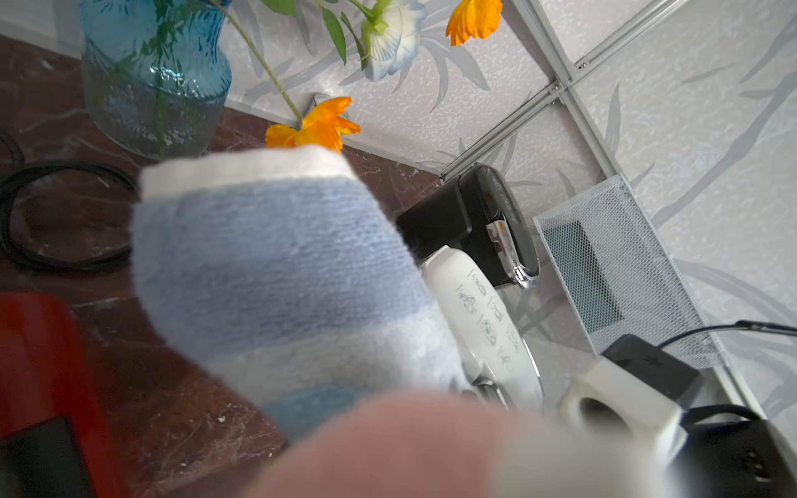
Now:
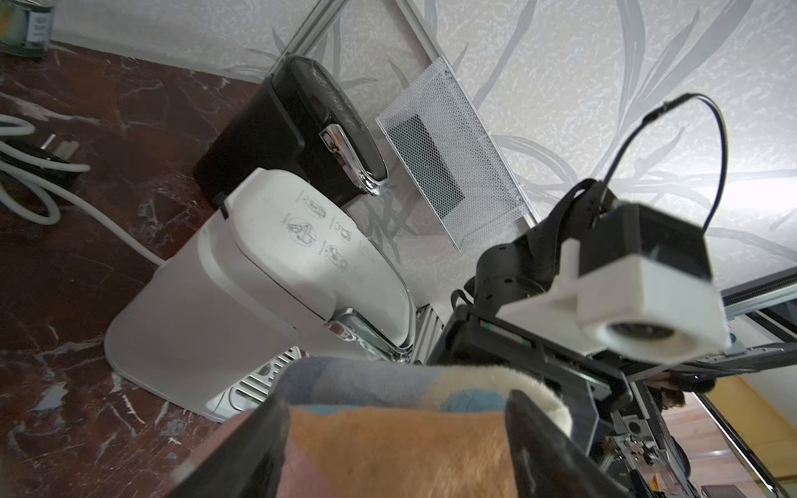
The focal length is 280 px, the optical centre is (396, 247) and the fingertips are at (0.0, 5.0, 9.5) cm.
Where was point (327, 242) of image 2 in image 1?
[484, 317]
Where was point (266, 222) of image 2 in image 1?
[446, 286]
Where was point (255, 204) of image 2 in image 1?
[440, 271]
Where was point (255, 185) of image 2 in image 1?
[443, 257]
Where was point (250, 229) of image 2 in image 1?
[435, 289]
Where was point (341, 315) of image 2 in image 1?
[482, 383]
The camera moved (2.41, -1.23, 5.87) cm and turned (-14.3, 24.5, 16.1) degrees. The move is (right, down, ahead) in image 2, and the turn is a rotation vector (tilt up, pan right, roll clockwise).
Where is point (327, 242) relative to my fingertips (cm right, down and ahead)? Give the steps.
In image 1: (484, 317)
Lens distortion: small
Without the rotation = (484, 317) rotated by (14.3, -24.5, -16.1) degrees = (367, 235)
Parallax in x = 367 − 327 = 40 px
Pixels from centre = 367 − 396 = -29 px
Depth = (focal length × move right − pixels from centre × move ahead) ÷ parallax = (280 × 2.41 − (-29) × 5.87) ÷ 40 = (674.8 − (-170.23)) ÷ 40 = 845.03 ÷ 40 = 21.1 cm
Right of the camera = (x − centre x) × depth ÷ focal length = (327 − 396) × 21.1 ÷ 280 = -5.2 cm
Down from the camera = (y − centre y) × depth ÷ focal length = (242 − 247) × 21.1 ÷ 280 = -0.4 cm
From the fingertips = (right, down, depth) − fingertips = (-5.2, -0.4, 21.1) − (0.0, 5.0, 9.5) = (-5.2, -5.4, 11.6) cm
Is that point where the fingertips would close? no
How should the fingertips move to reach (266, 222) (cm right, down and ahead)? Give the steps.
In image 1: (446, 286)
Lens distortion: small
Without the rotation = (446, 286) rotated by (14.3, -24.5, -16.1) degrees = (324, 217)
Parallax in x = 324 − 266 = 58 px
Pixels from centre = 324 − 396 = -72 px
Depth = (focal length × move right − pixels from centre × move ahead) ÷ parallax = (280 × 2.41 − (-72) × 5.87) ÷ 58 = (674.8 − (-422.64)) ÷ 58 = 1097.44 ÷ 58 = 18.9 cm
Right of the camera = (x − centre x) × depth ÷ focal length = (266 − 396) × 18.9 ÷ 280 = -8.8 cm
Down from the camera = (y − centre y) × depth ÷ focal length = (222 − 247) × 18.9 ÷ 280 = -1.7 cm
From the fingertips = (right, down, depth) − fingertips = (-8.8, -1.7, 18.9) − (0.0, 5.0, 9.5) = (-8.8, -6.7, 9.4) cm
Is that point where the fingertips would close? no
